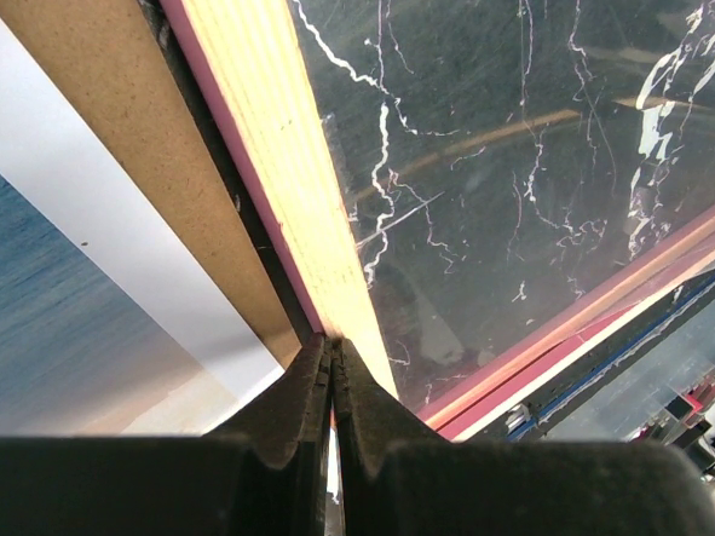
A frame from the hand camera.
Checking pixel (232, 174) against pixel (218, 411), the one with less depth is pixel (232, 174).
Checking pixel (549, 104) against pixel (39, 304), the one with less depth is pixel (39, 304).
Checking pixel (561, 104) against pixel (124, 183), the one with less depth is pixel (124, 183).
